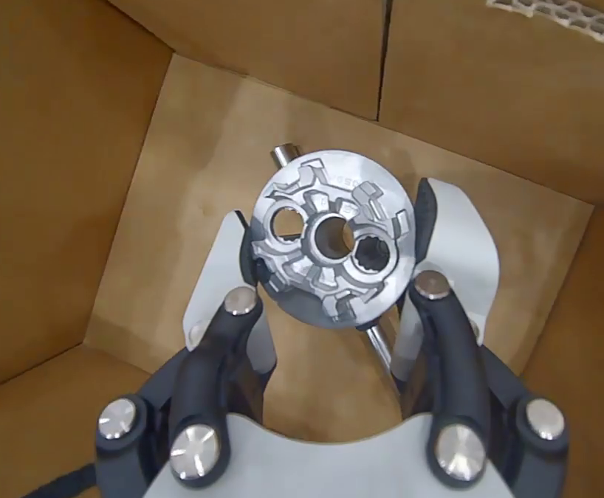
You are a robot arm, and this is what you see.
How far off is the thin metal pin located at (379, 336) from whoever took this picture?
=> Maybe 22.6 centimeters.
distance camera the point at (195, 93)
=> I'd say 23.5 centimeters.
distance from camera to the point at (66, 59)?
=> Estimated at 16.4 centimeters.
